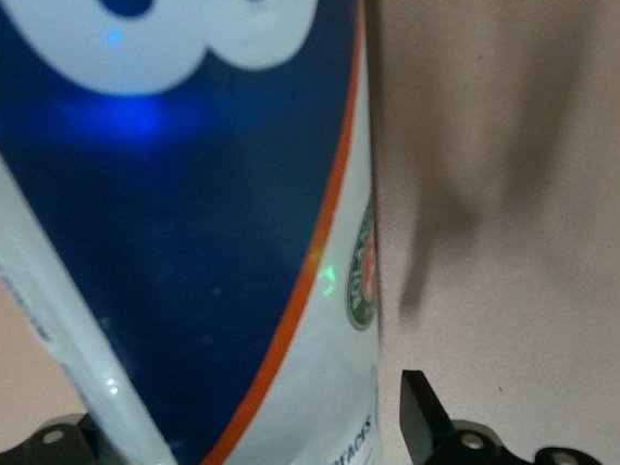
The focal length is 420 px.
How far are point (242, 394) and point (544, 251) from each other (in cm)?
10.7

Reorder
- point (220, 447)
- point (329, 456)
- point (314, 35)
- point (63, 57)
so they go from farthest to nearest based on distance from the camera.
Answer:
point (329, 456), point (220, 447), point (314, 35), point (63, 57)

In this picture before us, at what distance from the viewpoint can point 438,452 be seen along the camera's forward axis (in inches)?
3.97

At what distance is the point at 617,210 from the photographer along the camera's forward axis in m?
0.130

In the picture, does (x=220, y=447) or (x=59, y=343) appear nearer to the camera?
(x=59, y=343)

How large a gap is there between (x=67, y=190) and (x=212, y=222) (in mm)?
25

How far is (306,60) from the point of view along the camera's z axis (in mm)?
81

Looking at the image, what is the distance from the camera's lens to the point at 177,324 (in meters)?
0.084

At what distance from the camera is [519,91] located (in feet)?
0.362

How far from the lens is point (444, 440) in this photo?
0.108 metres

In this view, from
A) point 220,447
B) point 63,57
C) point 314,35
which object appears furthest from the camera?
point 220,447

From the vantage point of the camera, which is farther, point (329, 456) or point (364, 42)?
point (329, 456)

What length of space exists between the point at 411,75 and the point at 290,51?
43 millimetres

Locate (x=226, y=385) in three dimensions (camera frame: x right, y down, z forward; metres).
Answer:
(-0.019, 0.035, 0.096)

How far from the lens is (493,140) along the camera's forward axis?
118 mm

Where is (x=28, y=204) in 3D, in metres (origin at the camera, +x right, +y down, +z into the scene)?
(-0.044, -0.004, 0.065)

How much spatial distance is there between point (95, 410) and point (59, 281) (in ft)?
0.121

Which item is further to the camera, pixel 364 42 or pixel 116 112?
pixel 364 42

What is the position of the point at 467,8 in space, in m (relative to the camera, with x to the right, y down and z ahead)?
(0.037, -0.053, 0.099)

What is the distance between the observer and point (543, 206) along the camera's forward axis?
0.426 ft

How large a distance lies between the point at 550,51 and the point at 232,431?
0.400ft

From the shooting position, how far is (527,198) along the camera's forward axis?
12.8 centimetres

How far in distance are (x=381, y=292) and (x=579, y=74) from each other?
0.285 feet
